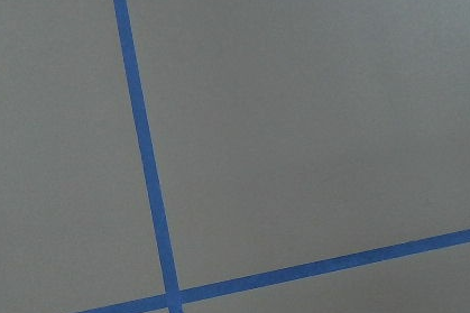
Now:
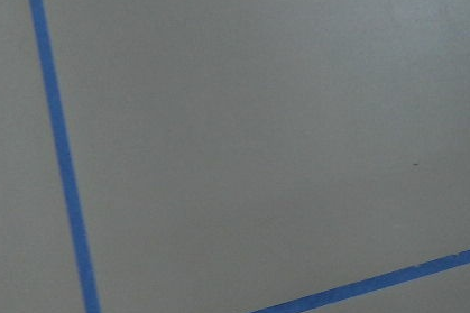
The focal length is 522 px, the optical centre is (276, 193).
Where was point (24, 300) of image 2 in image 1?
[105, 238]
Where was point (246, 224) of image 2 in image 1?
[309, 181]
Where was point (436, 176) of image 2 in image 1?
out of view
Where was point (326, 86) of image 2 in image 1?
[393, 51]
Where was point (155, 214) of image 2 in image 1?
[225, 167]
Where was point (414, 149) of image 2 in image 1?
out of view
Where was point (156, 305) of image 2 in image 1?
[223, 251]
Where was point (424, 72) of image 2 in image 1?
out of view
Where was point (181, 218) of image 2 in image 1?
[248, 171]
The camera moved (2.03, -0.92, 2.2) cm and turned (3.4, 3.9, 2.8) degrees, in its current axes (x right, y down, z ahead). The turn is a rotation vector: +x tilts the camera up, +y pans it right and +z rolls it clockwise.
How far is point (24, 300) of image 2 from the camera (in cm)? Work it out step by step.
In image 1: (105, 238)
Lens distortion: small
With the camera's turn undone = (105, 238) rotated by (-3.4, -3.9, -2.8) degrees = (67, 280)
Shift in x = 67 − 24 = 43 px
Pixels from centre = 67 − 276 = -209 px
Depth = (focal length × move right − pixels from centre × move ahead) / shift = (522 × 2.03 − (-209) × 2.2) / 43 = (1059.66 − (-459.8)) / 43 = 1519.46 / 43 = 35.3 cm
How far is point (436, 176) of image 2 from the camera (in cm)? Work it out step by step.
In image 1: out of view, so can't triangulate
Depth by eye ≈ 41.6 cm
